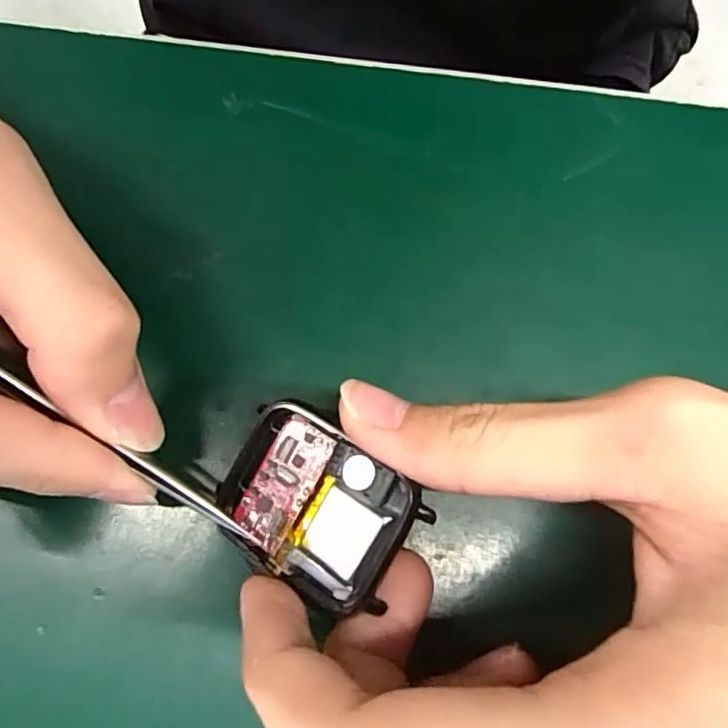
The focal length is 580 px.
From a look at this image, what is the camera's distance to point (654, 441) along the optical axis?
0.341 ft

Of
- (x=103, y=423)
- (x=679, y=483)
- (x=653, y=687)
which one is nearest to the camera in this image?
(x=653, y=687)

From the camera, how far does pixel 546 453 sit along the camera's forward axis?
0.112m

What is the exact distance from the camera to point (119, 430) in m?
0.125

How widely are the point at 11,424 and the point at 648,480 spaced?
4.60 inches

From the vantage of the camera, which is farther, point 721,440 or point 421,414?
point 421,414

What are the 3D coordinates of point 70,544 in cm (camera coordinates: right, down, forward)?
(-8.8, 5.4, 17.5)

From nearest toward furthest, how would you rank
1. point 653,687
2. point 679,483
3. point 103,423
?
point 653,687
point 679,483
point 103,423

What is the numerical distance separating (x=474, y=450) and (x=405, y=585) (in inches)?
1.44

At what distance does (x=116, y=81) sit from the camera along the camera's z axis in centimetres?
18.1

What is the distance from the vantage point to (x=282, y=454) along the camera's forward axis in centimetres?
13.7

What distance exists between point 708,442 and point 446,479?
47 millimetres

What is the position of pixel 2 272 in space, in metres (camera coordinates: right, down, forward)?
(-0.068, -0.017, 0.110)

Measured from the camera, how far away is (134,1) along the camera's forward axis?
120.9 centimetres

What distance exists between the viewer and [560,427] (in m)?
0.111

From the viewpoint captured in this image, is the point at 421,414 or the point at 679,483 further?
the point at 421,414

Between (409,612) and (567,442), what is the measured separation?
0.051m

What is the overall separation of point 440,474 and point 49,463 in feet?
0.253

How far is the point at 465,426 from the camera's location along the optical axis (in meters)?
0.118

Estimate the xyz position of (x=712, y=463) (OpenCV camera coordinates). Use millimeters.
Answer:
(59, 17, 100)

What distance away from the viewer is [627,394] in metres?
0.109

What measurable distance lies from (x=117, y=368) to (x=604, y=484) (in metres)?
0.099

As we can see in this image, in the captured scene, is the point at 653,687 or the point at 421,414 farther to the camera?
the point at 421,414
